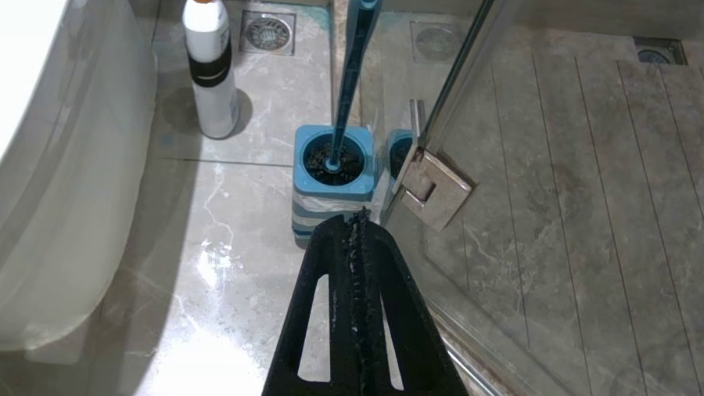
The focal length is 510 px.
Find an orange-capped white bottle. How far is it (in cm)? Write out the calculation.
Pixel: (210, 62)
Endpoints: (187, 59), (232, 53)
Size in the image = √((232 − 187)² + (59 − 53)²) = 45 px
Real size ≈ 6.4 cm
Distance from the camera = focal length × real size / size in the image = 510 × 6.4 / 45 = 72.5 cm
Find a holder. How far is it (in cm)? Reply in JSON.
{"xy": [332, 178], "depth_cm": 63.8}
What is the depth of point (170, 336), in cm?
71.2
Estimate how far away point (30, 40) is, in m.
0.390
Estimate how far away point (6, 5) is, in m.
0.401
